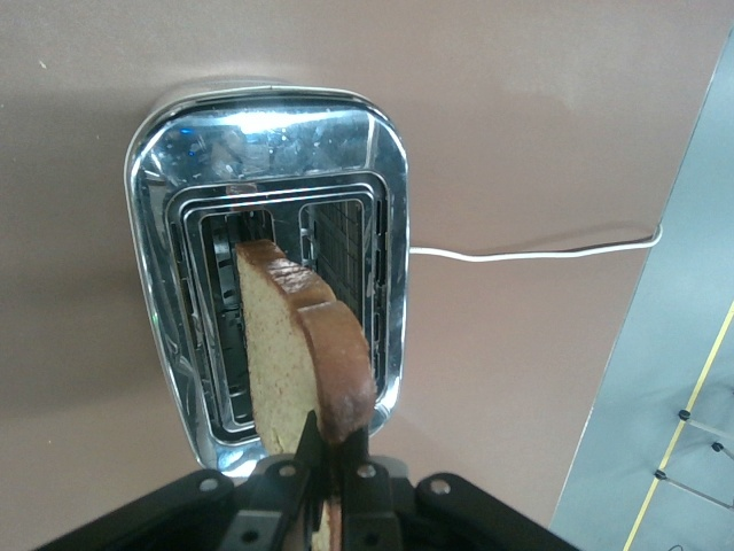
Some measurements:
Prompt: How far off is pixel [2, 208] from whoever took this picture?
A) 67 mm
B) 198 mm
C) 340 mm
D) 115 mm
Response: C)

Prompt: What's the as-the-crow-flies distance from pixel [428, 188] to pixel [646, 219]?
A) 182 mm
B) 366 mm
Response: B)

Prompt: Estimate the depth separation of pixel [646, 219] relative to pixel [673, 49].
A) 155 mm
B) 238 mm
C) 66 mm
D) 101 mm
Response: D)

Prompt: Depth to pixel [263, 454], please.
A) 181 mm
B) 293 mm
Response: B)

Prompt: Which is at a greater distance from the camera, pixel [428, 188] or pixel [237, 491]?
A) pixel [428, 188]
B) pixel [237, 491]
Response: A)

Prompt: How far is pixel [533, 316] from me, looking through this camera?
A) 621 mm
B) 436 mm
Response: A)

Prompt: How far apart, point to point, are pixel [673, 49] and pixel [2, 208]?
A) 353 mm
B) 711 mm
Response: B)

